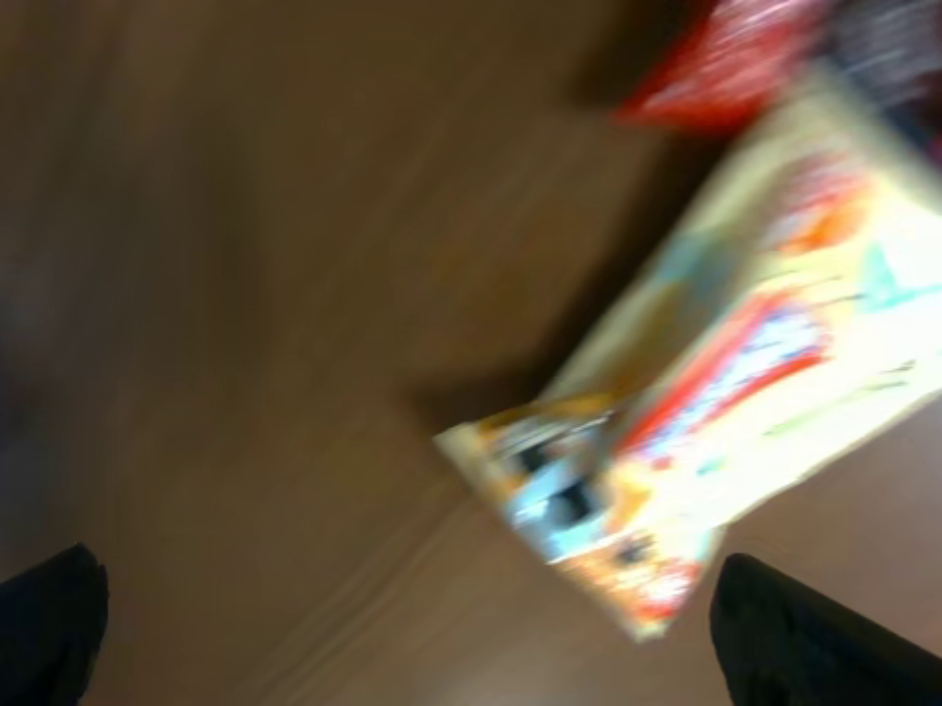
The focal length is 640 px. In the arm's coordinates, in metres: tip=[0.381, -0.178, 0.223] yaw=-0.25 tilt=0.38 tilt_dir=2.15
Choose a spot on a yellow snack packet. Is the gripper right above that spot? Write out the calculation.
Yellow snack packet: at (746, 414)
Where the gripper would land: (542, 343)
Error right in the image ≈ 0.084 m
Error up in the image ≈ -0.017 m
Image right, in the arm's axes = (cos(yaw), sin(yaw)) = (cos(-0.25), sin(-0.25)) = (0.969, -0.247)
Image up, in the arm's axes = (-sin(yaw), cos(yaw)) = (0.247, 0.969)
Move = error right × image right + error up × image up = 0.084 × (0.969, -0.247) + (-0.017) × (0.247, 0.969) = (0.077, -0.037) m
New position = tip + move = (0.381, -0.178) + (0.077, -0.037) = (0.458, -0.215) m
Length of the move = √(0.077² + (-0.037)²) = 0.085 m
Lined up (within 0.02 m)? 0.085 ≥ 0.02, so no
